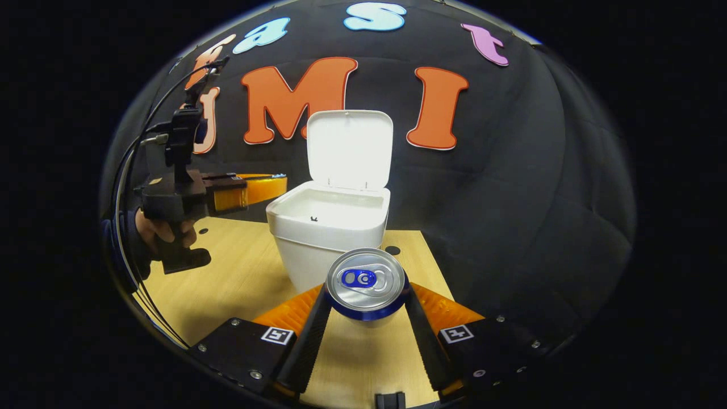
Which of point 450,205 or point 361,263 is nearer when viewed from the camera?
point 361,263

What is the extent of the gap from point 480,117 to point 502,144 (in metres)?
0.133

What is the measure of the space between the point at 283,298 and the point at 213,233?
1.748 ft

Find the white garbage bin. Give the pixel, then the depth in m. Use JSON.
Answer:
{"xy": [318, 224], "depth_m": 0.250}

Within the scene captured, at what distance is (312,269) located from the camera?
306 mm

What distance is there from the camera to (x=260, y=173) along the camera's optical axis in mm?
553

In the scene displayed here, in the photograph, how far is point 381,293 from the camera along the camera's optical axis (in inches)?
4.53

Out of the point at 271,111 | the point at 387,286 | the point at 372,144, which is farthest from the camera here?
the point at 271,111

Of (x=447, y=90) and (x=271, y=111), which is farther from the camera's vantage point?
(x=271, y=111)

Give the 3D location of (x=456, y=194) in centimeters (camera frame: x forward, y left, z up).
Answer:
(58.7, -32.3, 6.4)

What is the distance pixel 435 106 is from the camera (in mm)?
394

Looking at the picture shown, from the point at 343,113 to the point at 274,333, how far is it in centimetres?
39.1

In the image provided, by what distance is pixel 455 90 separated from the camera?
350mm

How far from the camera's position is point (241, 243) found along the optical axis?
58.4 centimetres

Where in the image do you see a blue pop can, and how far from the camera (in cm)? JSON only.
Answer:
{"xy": [366, 281], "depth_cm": 12.1}

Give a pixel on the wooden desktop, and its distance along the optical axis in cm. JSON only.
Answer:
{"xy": [227, 272], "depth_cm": 42.1}

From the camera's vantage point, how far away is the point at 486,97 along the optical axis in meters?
0.348

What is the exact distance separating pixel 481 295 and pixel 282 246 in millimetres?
774

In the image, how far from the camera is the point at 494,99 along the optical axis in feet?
1.132

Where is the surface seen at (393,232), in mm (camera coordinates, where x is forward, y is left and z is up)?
(733, -119, -101)
